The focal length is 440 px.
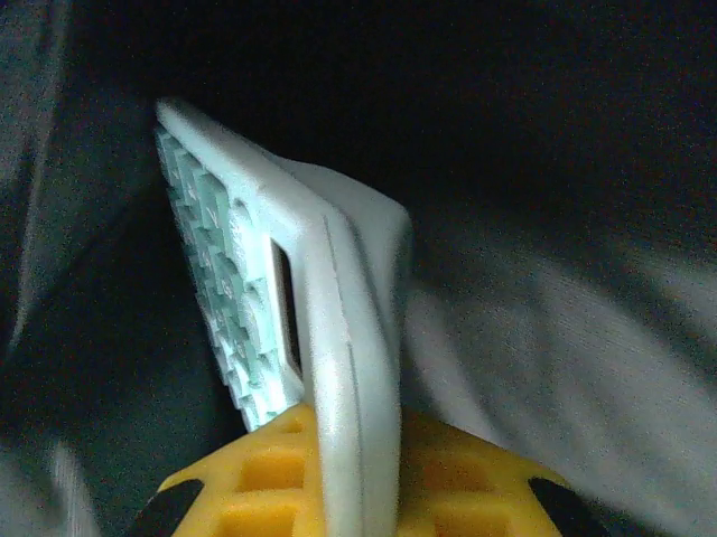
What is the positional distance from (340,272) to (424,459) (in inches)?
1.32

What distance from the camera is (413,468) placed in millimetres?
70

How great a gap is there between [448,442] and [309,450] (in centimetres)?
2.4

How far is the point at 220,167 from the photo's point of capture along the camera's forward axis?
9.1cm

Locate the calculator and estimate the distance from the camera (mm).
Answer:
(325,280), 64 mm

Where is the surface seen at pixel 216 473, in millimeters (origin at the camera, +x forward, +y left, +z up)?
(65, 22, -31)

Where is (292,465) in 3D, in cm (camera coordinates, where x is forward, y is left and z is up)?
(7.1, 1.1, -3.3)

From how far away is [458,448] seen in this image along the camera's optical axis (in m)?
0.073

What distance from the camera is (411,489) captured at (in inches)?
2.44

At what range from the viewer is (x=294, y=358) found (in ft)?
0.300

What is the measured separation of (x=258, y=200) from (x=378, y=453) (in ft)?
0.154

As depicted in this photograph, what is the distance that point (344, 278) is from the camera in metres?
0.064

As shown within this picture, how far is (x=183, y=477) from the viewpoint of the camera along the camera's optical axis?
0.064 m

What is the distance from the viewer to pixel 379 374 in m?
0.057
